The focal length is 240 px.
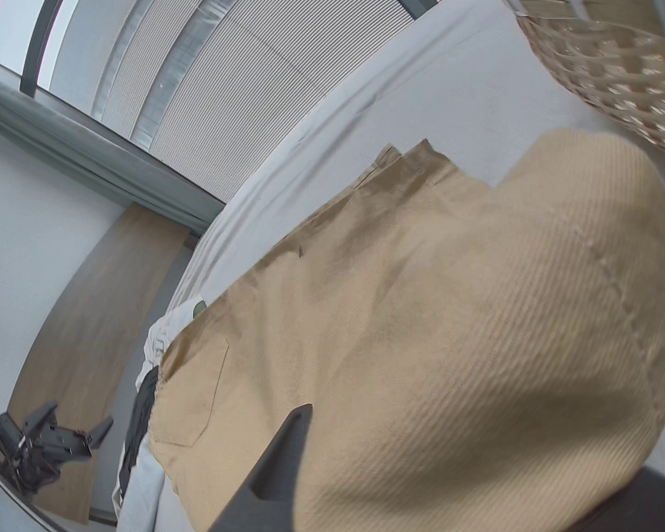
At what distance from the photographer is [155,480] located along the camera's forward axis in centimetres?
23.1

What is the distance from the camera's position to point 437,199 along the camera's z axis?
0.416 ft

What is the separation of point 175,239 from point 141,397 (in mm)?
1018

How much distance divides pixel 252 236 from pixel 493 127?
389 millimetres

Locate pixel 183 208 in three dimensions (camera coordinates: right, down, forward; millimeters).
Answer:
(-811, -332, 1151)

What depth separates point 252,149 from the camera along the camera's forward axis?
3.557 ft

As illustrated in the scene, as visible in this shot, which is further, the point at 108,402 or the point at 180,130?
the point at 180,130

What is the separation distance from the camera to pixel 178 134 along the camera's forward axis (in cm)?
98.3

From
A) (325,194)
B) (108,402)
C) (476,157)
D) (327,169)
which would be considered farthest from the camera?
(108,402)

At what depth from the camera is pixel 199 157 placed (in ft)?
3.549

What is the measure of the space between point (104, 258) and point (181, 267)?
416mm

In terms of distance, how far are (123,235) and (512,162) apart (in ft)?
4.718

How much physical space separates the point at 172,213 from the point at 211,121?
0.544 metres

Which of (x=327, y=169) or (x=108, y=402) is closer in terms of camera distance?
(x=327, y=169)

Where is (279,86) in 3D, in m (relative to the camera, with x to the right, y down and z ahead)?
(-0.218, -0.802, 0.904)

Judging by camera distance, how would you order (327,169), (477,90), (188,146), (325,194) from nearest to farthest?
1. (477,90)
2. (325,194)
3. (327,169)
4. (188,146)

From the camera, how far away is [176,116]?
0.944 meters

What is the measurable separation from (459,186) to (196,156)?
1344 mm

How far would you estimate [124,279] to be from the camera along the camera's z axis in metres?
0.854

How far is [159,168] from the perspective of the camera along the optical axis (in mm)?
1018

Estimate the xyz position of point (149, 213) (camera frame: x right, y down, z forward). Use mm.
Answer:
(-1035, -320, 1124)

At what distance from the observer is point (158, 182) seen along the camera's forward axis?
1022mm

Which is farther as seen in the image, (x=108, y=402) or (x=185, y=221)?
(x=185, y=221)
